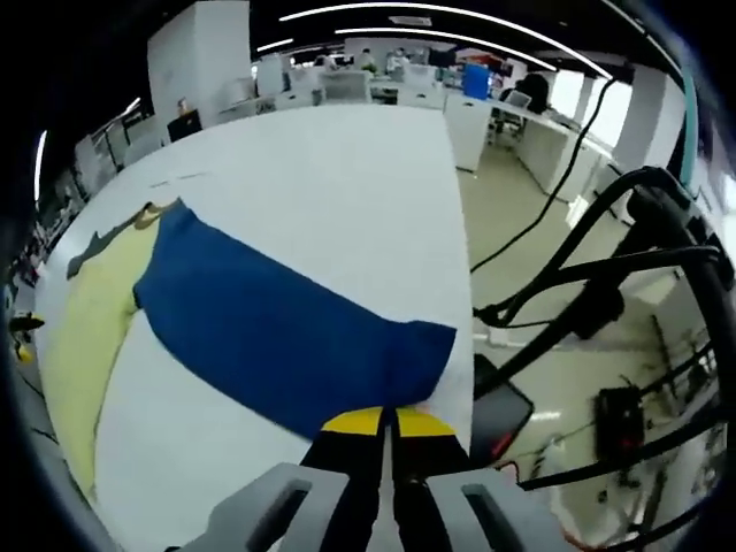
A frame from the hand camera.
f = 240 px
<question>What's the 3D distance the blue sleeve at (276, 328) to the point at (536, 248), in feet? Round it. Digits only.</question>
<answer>6</answer>
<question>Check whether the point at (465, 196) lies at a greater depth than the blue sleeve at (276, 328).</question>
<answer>yes</answer>
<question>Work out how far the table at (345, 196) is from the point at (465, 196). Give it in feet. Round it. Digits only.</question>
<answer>6</answer>
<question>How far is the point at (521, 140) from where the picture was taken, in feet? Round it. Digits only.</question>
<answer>8</answer>
